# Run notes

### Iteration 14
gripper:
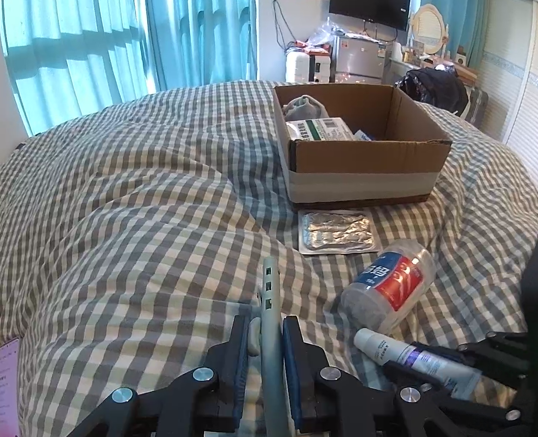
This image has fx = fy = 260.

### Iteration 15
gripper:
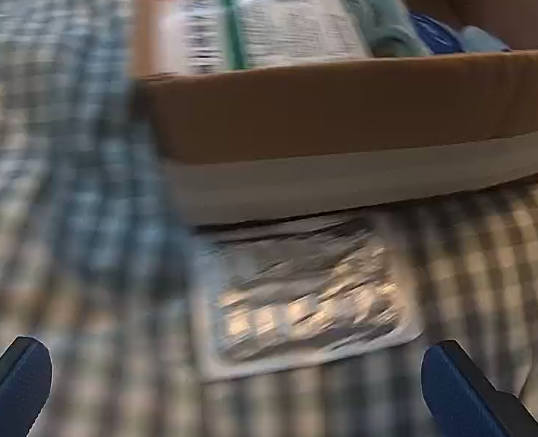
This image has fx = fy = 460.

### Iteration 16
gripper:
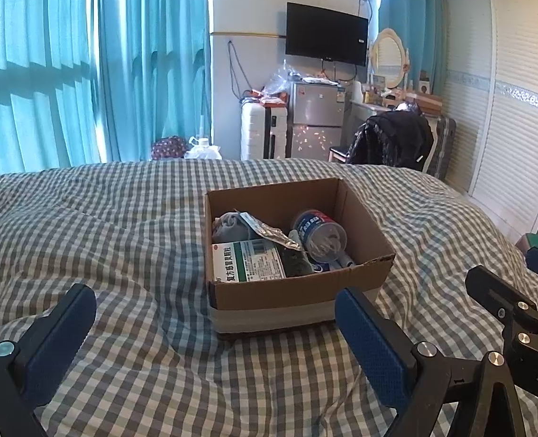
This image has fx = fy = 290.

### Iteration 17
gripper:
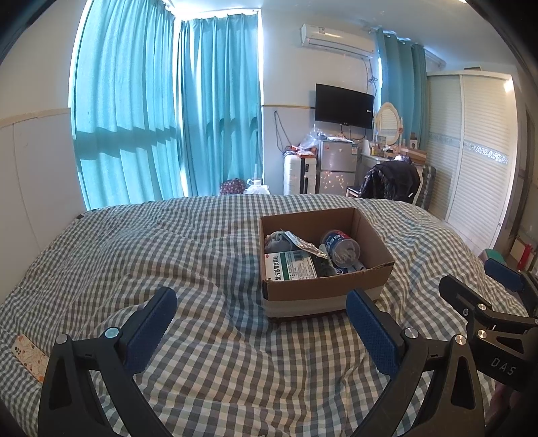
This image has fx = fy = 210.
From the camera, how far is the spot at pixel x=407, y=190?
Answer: 116.4 cm.
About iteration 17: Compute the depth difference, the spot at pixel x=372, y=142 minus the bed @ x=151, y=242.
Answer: 135.4 cm.
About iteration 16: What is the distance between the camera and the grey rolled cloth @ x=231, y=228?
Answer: 34.8 cm.
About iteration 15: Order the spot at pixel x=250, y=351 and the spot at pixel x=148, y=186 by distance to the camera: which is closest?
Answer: The spot at pixel x=250, y=351.
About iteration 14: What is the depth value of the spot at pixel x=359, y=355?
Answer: 18.6 cm.
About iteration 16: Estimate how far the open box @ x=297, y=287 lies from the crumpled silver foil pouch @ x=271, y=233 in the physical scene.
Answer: 7.5 cm.
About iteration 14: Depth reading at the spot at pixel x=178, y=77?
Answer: 171.8 cm.
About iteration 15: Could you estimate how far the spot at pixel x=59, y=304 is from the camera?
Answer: 15.9 cm.
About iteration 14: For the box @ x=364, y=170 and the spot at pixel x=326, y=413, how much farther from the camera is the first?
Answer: 21.9 cm.
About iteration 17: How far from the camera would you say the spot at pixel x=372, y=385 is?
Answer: 19.7 cm.
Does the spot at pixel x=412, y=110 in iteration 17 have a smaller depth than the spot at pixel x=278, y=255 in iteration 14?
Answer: Nope.
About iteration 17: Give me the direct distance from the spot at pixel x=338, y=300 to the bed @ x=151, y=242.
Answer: 39.8 cm.
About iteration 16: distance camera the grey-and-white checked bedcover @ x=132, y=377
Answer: 21.4 cm.
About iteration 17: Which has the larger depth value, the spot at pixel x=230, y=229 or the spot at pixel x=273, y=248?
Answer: The spot at pixel x=230, y=229.
